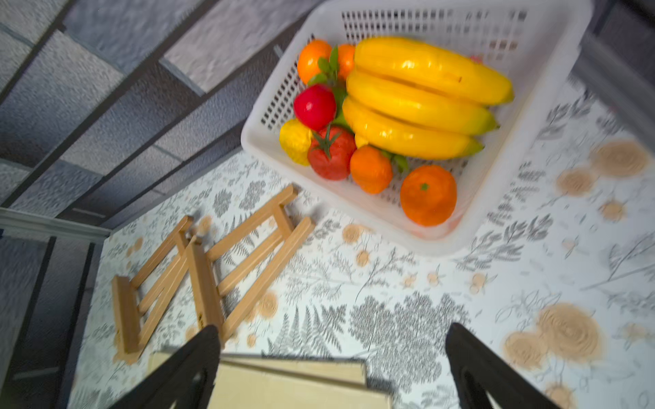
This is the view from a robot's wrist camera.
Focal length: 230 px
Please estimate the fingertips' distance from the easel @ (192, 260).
Roughly 41.6 centimetres.
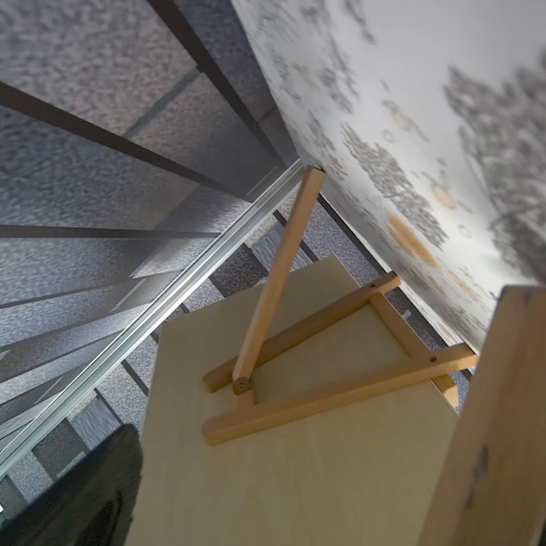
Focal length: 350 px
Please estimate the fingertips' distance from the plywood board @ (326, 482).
Roughly 23.3 centimetres.
